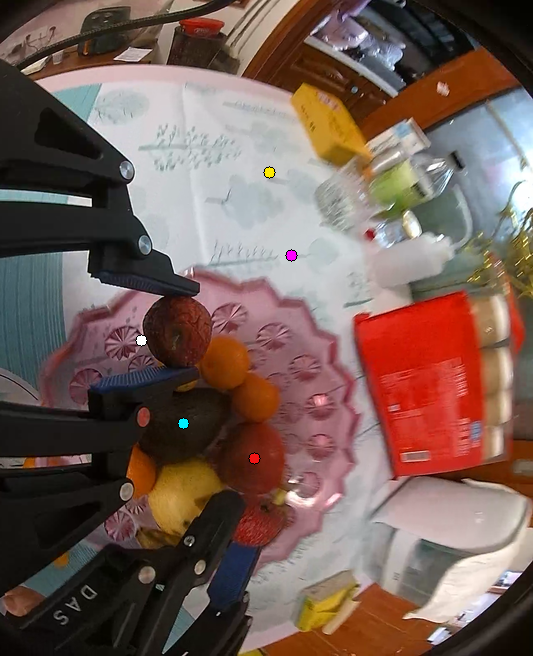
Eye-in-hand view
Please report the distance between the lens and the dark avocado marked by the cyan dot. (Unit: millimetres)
164 mm
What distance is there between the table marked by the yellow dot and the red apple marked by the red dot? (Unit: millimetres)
328 mm
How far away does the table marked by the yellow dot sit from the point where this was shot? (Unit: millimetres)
291 mm
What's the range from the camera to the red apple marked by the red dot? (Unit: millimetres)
178 mm
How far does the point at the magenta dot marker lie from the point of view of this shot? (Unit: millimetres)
289 mm
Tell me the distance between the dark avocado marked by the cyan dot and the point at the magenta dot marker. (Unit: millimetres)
218 mm
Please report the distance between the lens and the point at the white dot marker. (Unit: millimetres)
172 mm
